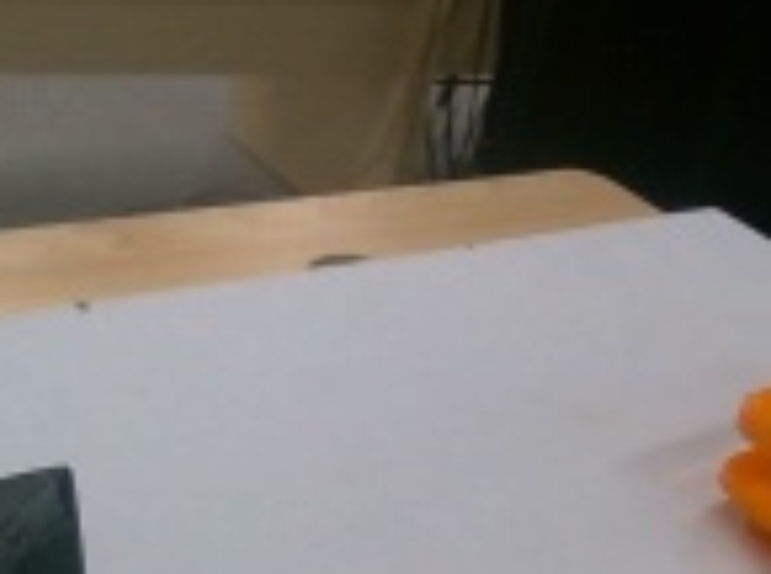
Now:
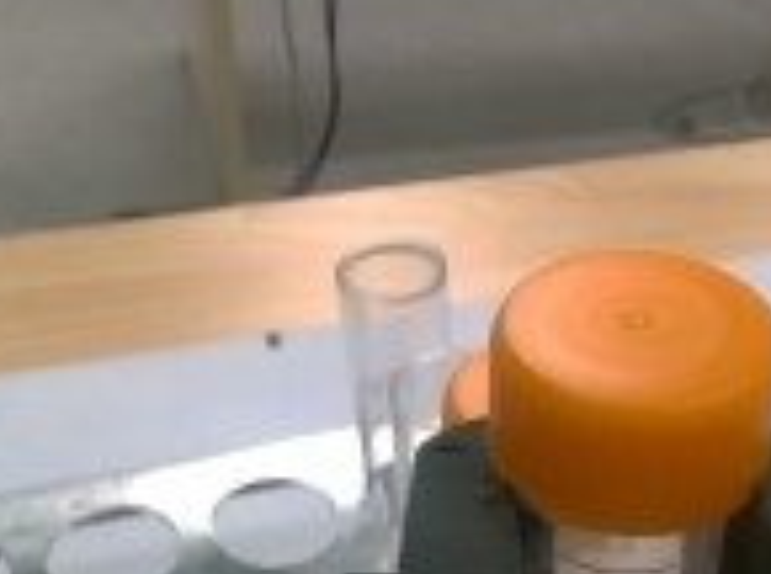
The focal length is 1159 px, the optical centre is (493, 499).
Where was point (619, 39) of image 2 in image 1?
[56, 155]
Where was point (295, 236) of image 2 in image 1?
out of view
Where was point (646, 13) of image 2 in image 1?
[83, 130]
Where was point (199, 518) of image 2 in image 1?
out of view
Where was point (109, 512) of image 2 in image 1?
out of view
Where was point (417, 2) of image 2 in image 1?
out of view
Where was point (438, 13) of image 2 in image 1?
out of view
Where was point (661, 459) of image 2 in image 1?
out of view
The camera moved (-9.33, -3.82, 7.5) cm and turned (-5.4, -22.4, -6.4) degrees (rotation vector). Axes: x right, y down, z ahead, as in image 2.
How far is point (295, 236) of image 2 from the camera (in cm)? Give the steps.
Match in image 1: out of view, so can't triangulate
Estimated depth ~ 39.9 cm
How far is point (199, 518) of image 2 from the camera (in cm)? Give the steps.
Match in image 1: out of view, so can't triangulate
Estimated depth ~ 17.3 cm
